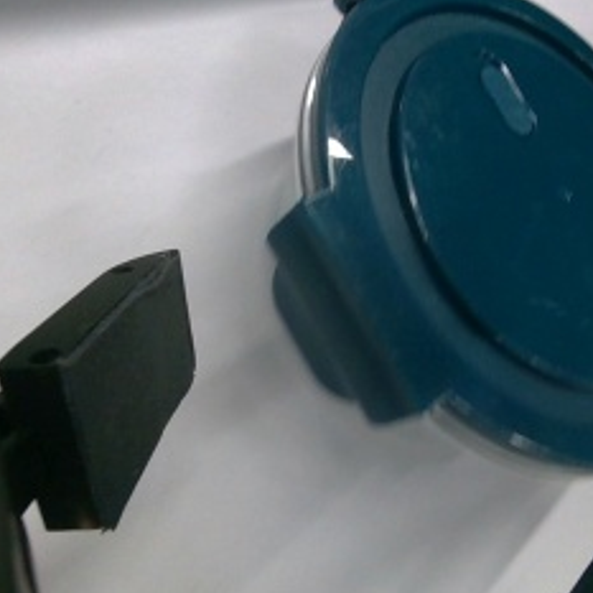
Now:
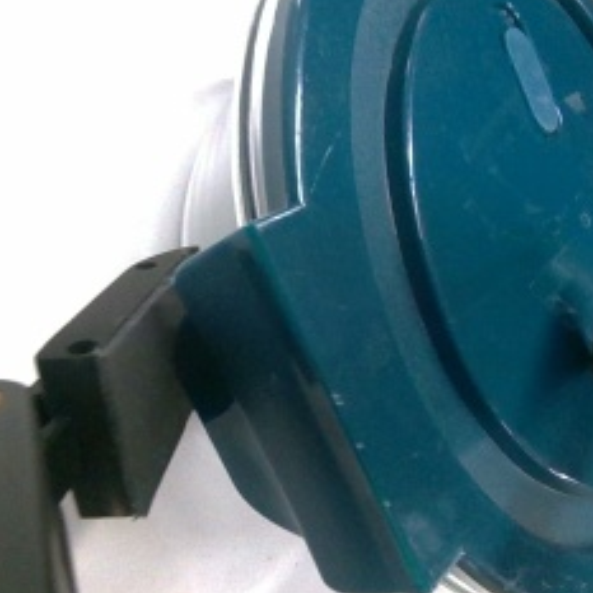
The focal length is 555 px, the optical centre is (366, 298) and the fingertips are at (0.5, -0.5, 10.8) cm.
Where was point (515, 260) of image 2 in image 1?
[502, 219]
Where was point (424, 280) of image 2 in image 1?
[419, 234]
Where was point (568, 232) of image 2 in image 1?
[554, 202]
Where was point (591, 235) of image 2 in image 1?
[579, 204]
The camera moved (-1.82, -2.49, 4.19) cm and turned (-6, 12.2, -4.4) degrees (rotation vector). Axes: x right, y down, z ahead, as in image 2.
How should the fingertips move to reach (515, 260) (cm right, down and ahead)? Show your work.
In image 1: (502, 219)
Lens distortion: small
Corrected for the turn = (502, 219) rotated by (6, -12.2, 4.4) degrees = (390, 168)
Shift in x = 390 - 515 = -125 px
Pixels from centre = 390 - 366 = 24 px
Depth = (focal length · move right - pixels from centre · move ahead) / shift = (555 · (-1.82) - 24 · 4.19) / (-125) = (-1010.1 - 100.56) / (-125) = -1110.66 / (-125) = 8.9 cm
Right of the camera = (x - centre x) · depth / focal length = (515 - 366) · 8.9 / 555 = 2.4 cm
Down from the camera = (y - centre y) · depth / focal length = (260 - 298) · 8.9 / 555 = -0.6 cm
Offset = (right, down, depth) - fingertips = (2.4, -0.6, 8.9) - (0.5, -0.5, 10.8) = (1.9, -0.1, -1.9) cm
If I closed now, would that point be between the fingertips? yes
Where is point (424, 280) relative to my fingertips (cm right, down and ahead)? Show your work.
In image 1: (419, 234)
Lens distortion: small
Corrected for the turn = (419, 234) rotated by (6, -12.2, 4.4) degrees = (307, 174)
Shift in x = 307 - 424 = -117 px
Pixels from centre = 307 - 366 = -59 px
Depth = (focal length · move right - pixels from centre · move ahead) / shift = (555 · (-1.82) - (-59) · 4.19) / (-117) = (-1010.1 - (-247.21)) / (-117) = -762.89 / (-117) = 6.5 cm
Right of the camera = (x - centre x) · depth / focal length = (424 - 366) · 6.5 / 555 = 0.7 cm
Down from the camera = (y - centre y) · depth / focal length = (280 - 298) · 6.5 / 555 = -0.2 cm
Offset = (right, down, depth) - fingertips = (0.7, -0.2, 6.5) - (0.5, -0.5, 10.8) = (0.2, 0.3, -4.3) cm
If I closed now, would that point be between the fingertips? maybe
